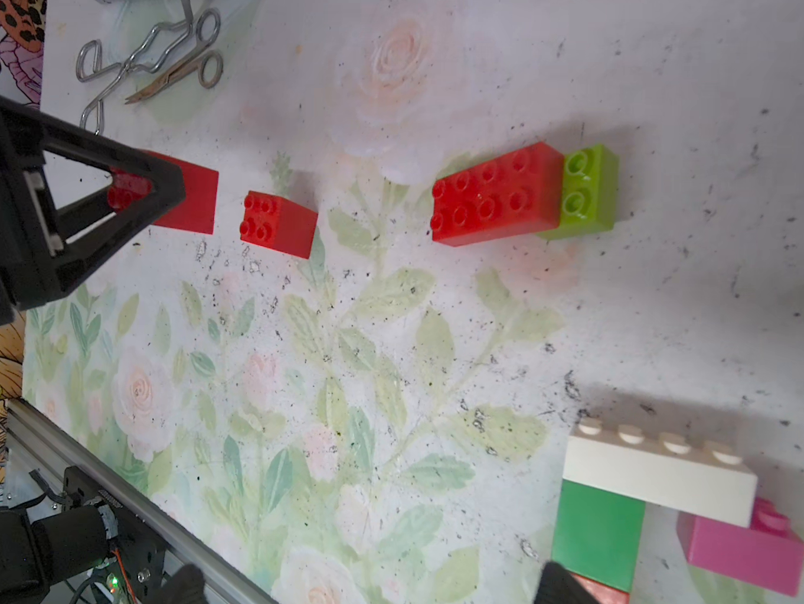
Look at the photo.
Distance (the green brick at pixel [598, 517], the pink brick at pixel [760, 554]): 5.2 cm
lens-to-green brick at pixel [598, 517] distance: 17.2 cm
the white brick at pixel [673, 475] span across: 2.8 cm
